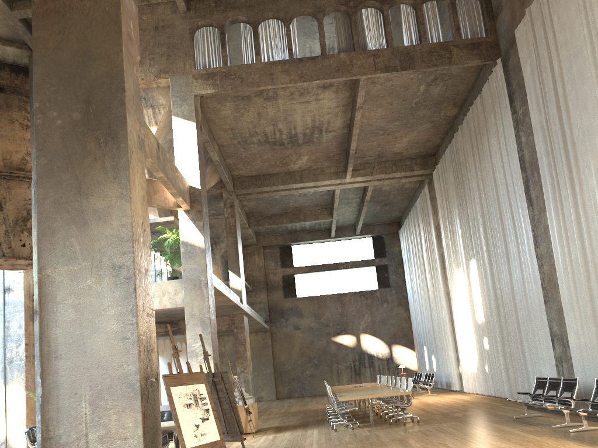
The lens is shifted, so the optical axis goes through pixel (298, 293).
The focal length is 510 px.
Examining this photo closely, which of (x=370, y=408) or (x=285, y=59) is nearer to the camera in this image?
(x=370, y=408)

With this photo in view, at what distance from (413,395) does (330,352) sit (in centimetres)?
829

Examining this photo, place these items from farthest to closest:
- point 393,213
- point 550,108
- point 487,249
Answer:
point 393,213, point 487,249, point 550,108

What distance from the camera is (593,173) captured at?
931 cm

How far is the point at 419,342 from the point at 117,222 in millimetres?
22578

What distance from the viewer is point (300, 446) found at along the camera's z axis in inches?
390

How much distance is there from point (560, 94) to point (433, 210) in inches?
443

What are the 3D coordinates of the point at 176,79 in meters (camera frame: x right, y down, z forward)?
(-3.20, -5.60, 13.44)

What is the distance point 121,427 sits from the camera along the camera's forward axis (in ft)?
17.7

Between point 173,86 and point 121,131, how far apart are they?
8.40 m

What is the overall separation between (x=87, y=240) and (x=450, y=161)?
14906mm

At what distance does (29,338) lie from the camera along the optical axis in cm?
1277

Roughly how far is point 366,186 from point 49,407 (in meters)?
18.9

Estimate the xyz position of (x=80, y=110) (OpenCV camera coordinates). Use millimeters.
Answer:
(-2538, -2123, 5955)

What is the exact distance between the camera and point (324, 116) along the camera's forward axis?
53.7ft

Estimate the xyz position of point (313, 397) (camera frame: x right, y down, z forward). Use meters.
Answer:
(0.79, 5.50, 27.06)

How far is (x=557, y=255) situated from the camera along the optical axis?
1095 cm

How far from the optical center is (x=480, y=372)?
55.6 feet

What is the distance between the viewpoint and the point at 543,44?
34.7 feet

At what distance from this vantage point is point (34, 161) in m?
7.16

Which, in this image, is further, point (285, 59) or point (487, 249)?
point (487, 249)

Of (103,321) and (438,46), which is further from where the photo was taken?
(438,46)

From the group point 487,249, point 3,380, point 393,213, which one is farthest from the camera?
point 3,380
